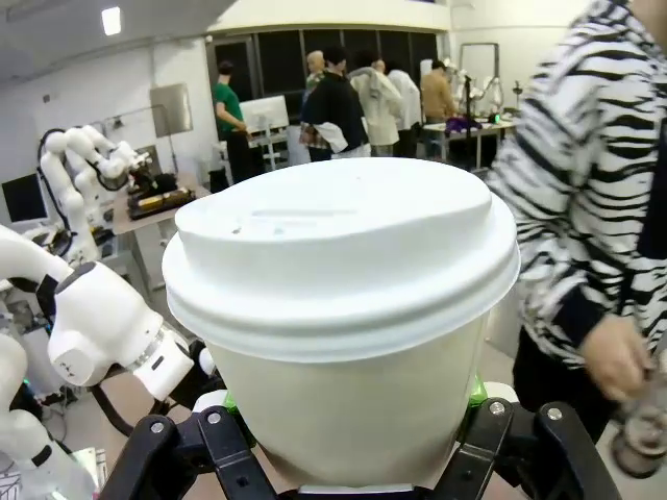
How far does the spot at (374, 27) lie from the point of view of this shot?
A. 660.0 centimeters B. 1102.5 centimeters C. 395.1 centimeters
A
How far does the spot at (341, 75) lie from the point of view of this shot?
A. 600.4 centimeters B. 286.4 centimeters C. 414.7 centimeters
B
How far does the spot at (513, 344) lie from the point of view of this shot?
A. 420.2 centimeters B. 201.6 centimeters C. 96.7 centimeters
B
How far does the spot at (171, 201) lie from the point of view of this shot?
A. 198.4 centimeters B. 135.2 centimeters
A
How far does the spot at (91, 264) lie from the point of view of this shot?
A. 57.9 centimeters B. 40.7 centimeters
B
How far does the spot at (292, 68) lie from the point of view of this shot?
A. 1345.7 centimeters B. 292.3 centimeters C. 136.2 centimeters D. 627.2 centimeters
D
